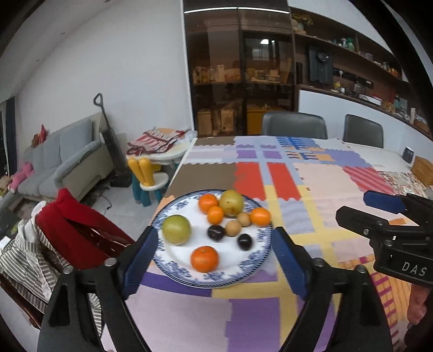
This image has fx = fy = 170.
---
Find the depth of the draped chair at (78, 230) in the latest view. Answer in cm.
30.7

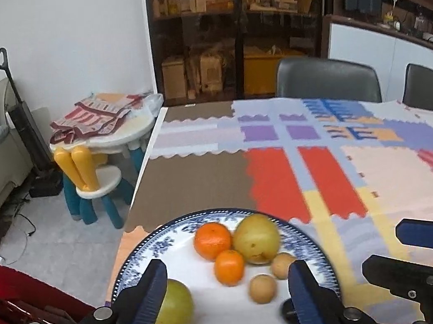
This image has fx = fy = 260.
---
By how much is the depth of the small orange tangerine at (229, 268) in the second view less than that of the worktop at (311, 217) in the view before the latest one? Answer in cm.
6.5

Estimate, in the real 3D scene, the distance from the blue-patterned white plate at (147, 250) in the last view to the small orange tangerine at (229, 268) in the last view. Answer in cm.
9.4

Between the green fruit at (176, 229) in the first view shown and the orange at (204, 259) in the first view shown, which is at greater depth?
green fruit

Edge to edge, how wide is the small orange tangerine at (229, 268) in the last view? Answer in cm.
2.9

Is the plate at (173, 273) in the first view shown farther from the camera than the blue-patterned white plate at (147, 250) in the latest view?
no

